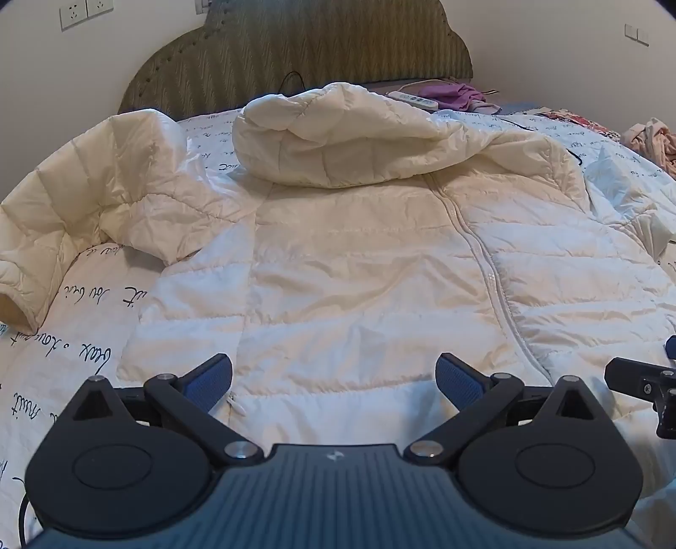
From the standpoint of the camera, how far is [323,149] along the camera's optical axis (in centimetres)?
29.9

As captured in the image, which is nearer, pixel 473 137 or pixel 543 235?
pixel 543 235

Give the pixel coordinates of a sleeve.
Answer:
(63, 220)

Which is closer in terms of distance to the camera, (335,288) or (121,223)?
(335,288)

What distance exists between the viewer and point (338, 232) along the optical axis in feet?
0.867

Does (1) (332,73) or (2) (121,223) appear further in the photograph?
(1) (332,73)

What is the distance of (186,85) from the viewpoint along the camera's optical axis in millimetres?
762

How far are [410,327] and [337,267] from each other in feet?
0.224

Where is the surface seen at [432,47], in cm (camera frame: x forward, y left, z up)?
(132.2, -53.6, 128.2)

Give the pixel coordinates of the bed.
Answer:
[85,304]

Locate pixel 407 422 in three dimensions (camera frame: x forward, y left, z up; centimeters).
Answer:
(13.8, -3.5, -6.6)

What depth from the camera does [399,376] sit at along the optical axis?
0.521 feet

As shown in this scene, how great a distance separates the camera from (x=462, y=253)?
0.240 metres

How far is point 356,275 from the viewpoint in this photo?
219 millimetres

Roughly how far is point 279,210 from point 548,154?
347mm

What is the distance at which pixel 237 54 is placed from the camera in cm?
80.4

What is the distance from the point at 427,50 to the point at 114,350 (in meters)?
1.832

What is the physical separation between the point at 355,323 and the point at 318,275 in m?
0.047

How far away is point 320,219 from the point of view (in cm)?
28.0
